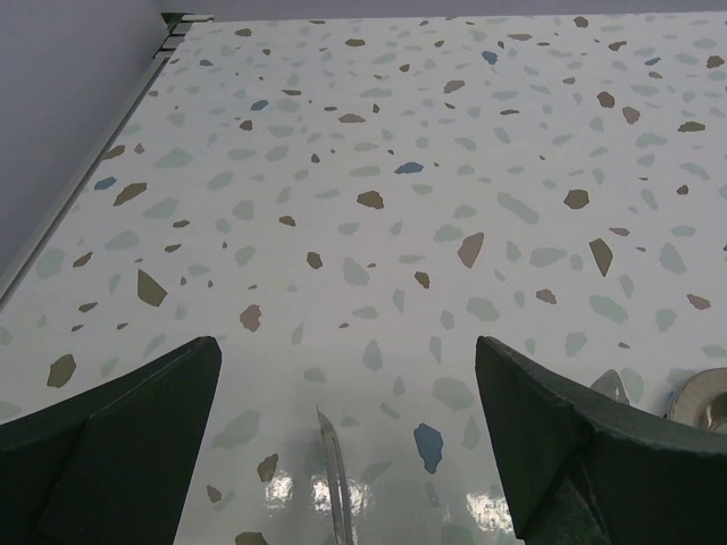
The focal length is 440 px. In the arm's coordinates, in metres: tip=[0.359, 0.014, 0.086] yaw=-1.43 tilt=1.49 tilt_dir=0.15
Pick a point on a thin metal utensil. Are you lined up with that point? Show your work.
Thin metal utensil: at (334, 462)
Spot straight below the gripper: (367, 424)
Gap right in the picture ~ -0.015 m
Gap up in the picture ~ -0.017 m
Picture right, in the arm's axes = (cos(yaw), sin(yaw)) = (cos(-1.43), sin(-1.43)) = (0.140, -0.990)
Picture up, in the arm's axes = (-sin(yaw), cos(yaw)) = (0.990, 0.140)
Move = gap right * picture right + gap up * picture up = -0.015 * (0.140, -0.990) + (-0.017) * (0.990, 0.140) = (-0.019, 0.012) m
New position = tip + move = (0.359, 0.014) + (-0.019, 0.012) = (0.340, 0.026) m
Distance to move = sqrt((-0.019)**2 + 0.012**2) = 0.022 m
Lined up (within 0.02 m)? 0.022 >= 0.02, so no
